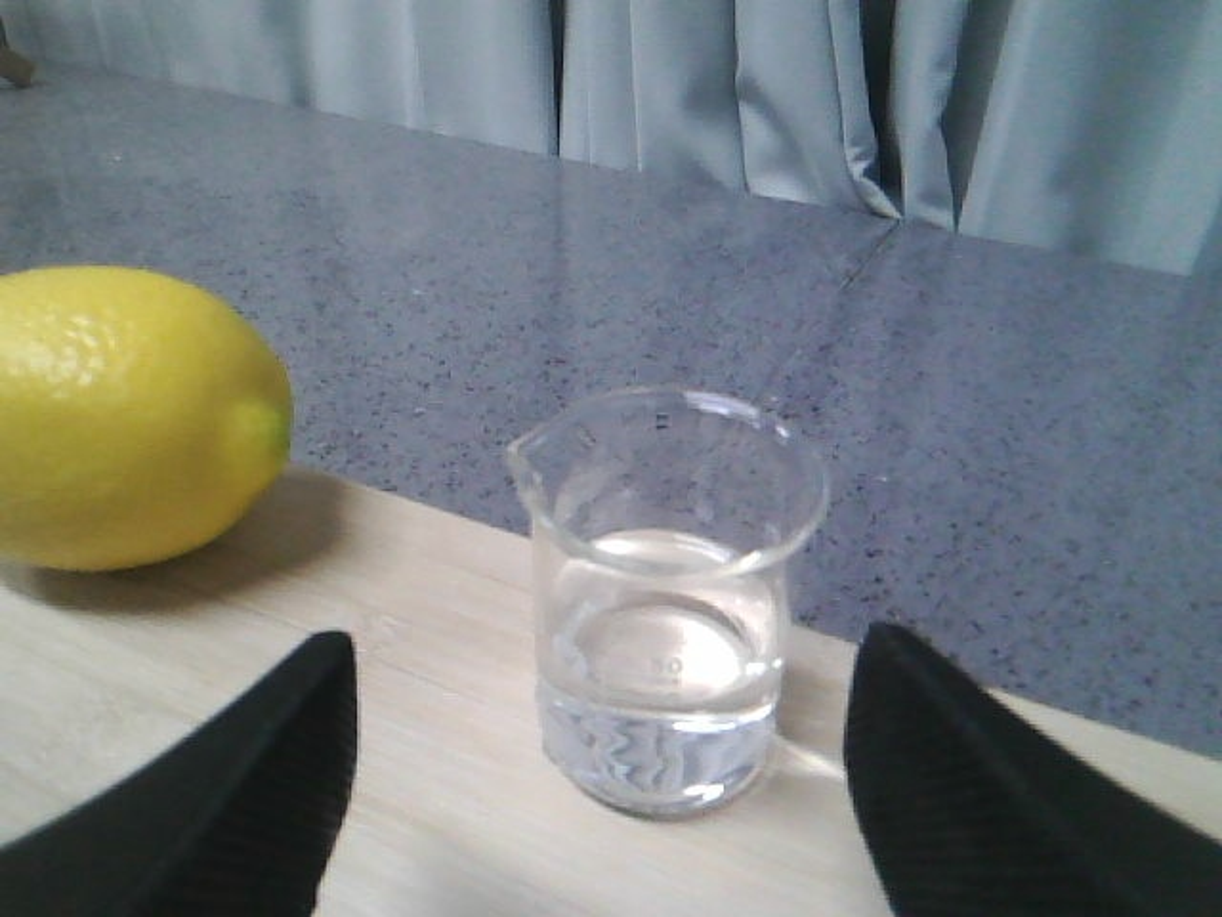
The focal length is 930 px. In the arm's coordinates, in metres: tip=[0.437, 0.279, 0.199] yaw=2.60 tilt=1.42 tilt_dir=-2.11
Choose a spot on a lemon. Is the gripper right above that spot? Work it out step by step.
Lemon: at (146, 402)
Spot straight below the gripper: below the image
Error right in the image ≈ -0.088 m
Error up in the image ≈ 0.072 m
Image right, in the arm's axes = (cos(yaw), sin(yaw)) = (cos(2.60), sin(2.60)) = (-0.857, 0.516)
Image up, in the arm's axes = (-sin(yaw), cos(yaw)) = (-0.516, -0.857)
Move = error right * image right + error up * image up = -0.088 * (-0.857, 0.516) + 0.072 * (-0.516, -0.857) = (0.038, -0.107) m
New position = tip + move = (0.437, 0.279) + (0.038, -0.107) = (0.475, 0.172) m
Length of the move = sqrt(0.038^2 + (-0.107)^2) = 0.114 m
Lined up (within 0.02 m)? 0.114 >= 0.02, so no
